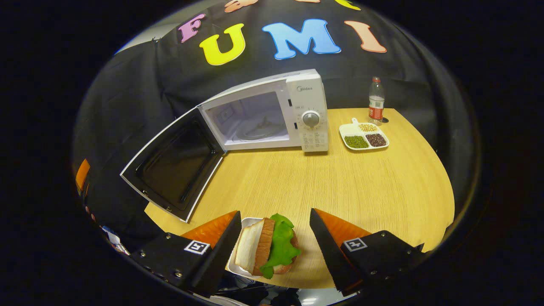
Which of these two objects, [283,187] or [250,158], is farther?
[250,158]

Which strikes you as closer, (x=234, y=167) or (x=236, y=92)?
(x=236, y=92)

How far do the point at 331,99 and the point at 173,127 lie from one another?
69.7 cm

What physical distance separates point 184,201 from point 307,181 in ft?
1.120

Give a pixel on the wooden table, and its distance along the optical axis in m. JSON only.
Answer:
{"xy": [340, 183], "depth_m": 0.297}

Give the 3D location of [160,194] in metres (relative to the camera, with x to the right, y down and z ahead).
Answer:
(-0.270, 0.106, 0.229)

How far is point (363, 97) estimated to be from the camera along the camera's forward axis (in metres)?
0.534

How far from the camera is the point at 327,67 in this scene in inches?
19.42

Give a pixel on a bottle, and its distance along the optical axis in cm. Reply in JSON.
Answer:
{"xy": [375, 102], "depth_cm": 36.2}

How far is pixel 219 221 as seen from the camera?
112 millimetres

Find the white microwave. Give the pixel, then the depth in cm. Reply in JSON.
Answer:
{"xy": [306, 110], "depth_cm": 30.3}

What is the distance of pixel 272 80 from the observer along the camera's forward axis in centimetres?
28.7

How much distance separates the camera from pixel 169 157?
0.282 m

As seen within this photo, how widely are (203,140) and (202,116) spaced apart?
3.69 inches

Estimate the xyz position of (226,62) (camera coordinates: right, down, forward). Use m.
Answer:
(-0.259, -0.582, 0.548)

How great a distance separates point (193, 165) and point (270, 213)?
28.2cm

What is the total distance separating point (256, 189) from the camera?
35.0 cm

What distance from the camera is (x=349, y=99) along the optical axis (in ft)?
1.872

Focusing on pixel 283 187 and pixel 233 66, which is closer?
pixel 283 187

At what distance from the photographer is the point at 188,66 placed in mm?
562

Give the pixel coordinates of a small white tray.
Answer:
(232, 265)
